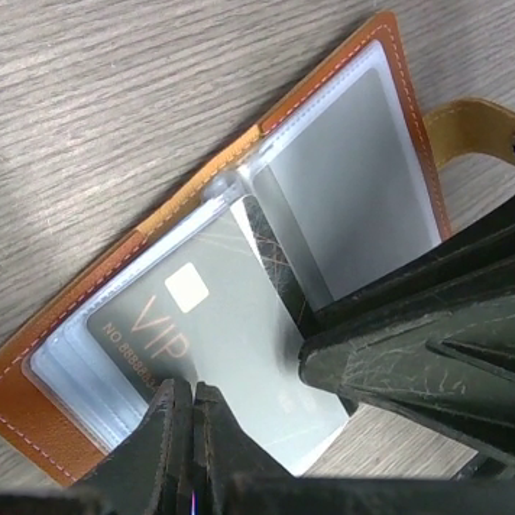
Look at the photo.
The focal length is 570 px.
The gripper needs to line up with the card holder at (0, 395); what side-to-side move does that take in cm? Roughly is fine.
4 centimetres to the left

Depth estimate for the card holder at (0, 395), please. Use cm. Roughly is fine.
about 13 centimetres

